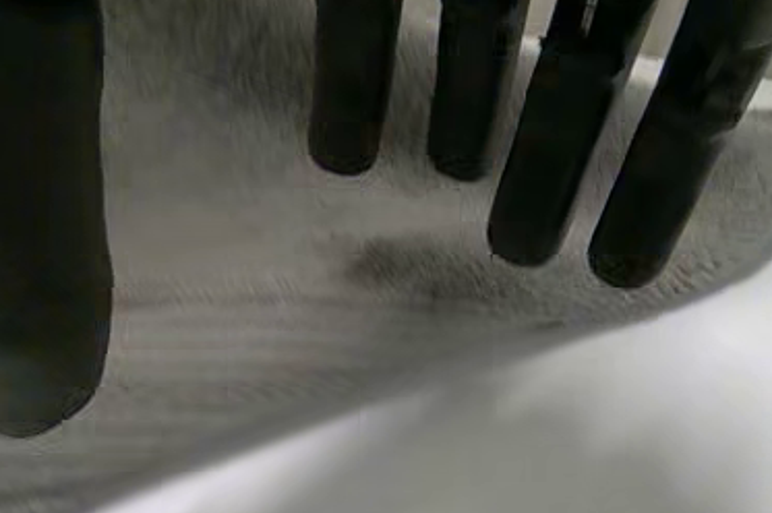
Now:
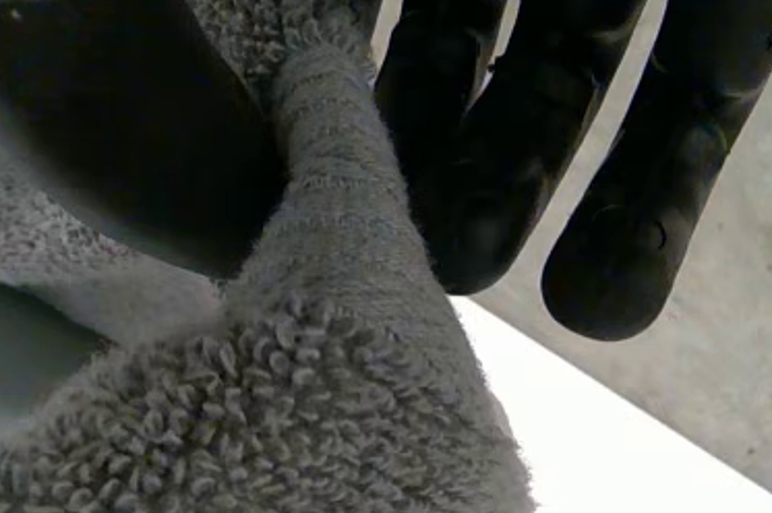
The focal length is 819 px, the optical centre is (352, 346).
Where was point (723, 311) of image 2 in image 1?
out of view
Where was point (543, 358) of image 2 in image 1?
out of view
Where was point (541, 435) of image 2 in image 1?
out of view
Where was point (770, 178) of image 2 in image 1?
out of view
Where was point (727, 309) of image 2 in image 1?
out of view
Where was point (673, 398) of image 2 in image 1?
out of view
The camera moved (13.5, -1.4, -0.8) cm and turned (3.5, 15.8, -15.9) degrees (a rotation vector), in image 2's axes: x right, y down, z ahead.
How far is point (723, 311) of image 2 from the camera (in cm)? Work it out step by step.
Same point in image 1: out of view, so can't triangulate
Estimated depth ≈ 59.3 cm
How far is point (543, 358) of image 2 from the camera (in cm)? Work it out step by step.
Same point in image 1: out of view, so can't triangulate
Estimated depth ≈ 63.5 cm
